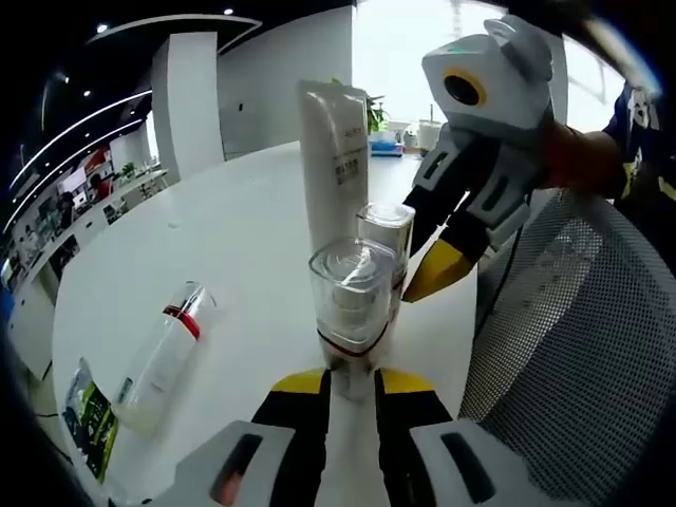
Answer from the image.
Point (343, 147) closer than point (454, 343)? Yes or no? yes
Can you tell how far point (282, 260) is from the camera? Answer in cm. 28.1 cm
Give the depth of point (364, 417) relative to the camera. Answer in cm. 13.5 cm
Work out whether point (303, 359) or point (505, 146) is the more distant one. point (303, 359)
How far off is point (473, 308) from whoever took this picture? Answer in cm. 21.2 cm
Give an estimate of the distance between point (364, 417) and point (303, 359). Answer in cm. 7.0 cm
